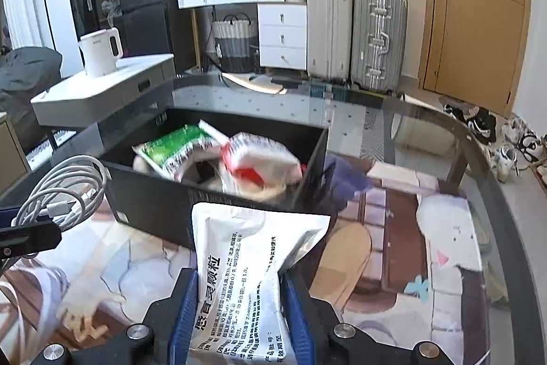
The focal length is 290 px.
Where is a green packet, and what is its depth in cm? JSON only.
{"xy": [188, 145], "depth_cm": 25.0}
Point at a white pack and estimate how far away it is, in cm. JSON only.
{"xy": [243, 247], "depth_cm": 12.8}
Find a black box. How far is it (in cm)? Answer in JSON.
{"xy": [156, 205], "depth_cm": 22.1}
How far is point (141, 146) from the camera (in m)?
0.269
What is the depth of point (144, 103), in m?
0.556
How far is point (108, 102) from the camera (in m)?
1.019
